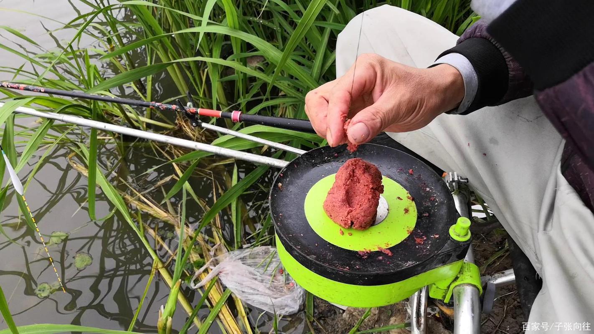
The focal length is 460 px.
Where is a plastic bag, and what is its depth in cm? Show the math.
Location: (256, 279)
Opposite edges: (209, 260), (303, 298)
Size in the image = √((303 - 209)² + (298 - 260)²) = 101 px
Physical size ≈ 14.1 cm
Distance from the camera = focal length × physical size / size in the image = 460 × 14.1 / 101 = 64.2 cm
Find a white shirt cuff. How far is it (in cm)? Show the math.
Location: (465, 77)
Opposite edges: (455, 53), (470, 105)
Size in the image = √((470 - 455)² + (105 - 53)²) = 54 px
Physical size ≈ 5.7 cm
Distance from the camera = focal length × physical size / size in the image = 460 × 5.7 / 54 = 48.6 cm
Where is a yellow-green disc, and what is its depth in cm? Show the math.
Location: (371, 234)
Opposite edges: (305, 215), (416, 221)
Size in the image = √((416 - 305)² + (221 - 215)²) = 111 px
Physical size ≈ 11.7 cm
Distance from the camera = focal length × physical size / size in the image = 460 × 11.7 / 111 = 48.5 cm
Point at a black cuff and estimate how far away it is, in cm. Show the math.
Location: (484, 70)
Opposite edges: (474, 37), (494, 104)
Size in the image = √((494 - 474)² + (104 - 37)²) = 70 px
Physical size ≈ 7.3 cm
Distance from the camera = focal length × physical size / size in the image = 460 × 7.3 / 70 = 48.0 cm
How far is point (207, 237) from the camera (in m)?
0.723
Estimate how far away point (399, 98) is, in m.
0.449
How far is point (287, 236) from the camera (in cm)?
46.8
